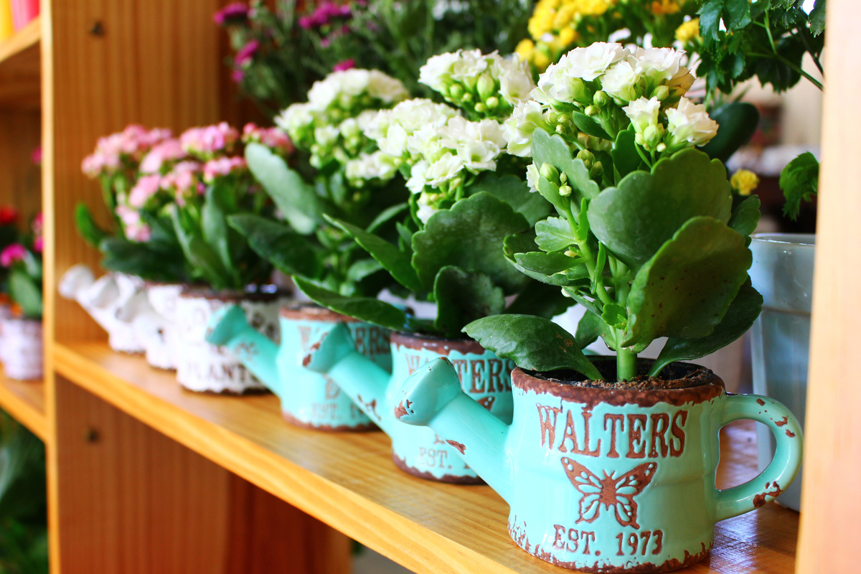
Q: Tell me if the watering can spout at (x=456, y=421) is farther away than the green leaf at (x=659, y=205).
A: yep
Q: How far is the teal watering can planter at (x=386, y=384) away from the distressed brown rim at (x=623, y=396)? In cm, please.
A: approx. 18.4 cm
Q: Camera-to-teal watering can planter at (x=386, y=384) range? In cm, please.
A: approx. 57.9 cm
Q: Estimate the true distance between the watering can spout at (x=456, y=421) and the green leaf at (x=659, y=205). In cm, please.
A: approx. 13.5 cm
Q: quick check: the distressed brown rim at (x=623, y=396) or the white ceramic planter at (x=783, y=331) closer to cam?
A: the distressed brown rim
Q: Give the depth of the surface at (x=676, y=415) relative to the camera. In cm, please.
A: approx. 42.7 cm
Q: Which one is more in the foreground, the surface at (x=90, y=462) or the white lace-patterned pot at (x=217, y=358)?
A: the white lace-patterned pot at (x=217, y=358)
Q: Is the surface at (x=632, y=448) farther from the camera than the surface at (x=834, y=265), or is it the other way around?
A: the surface at (x=632, y=448)
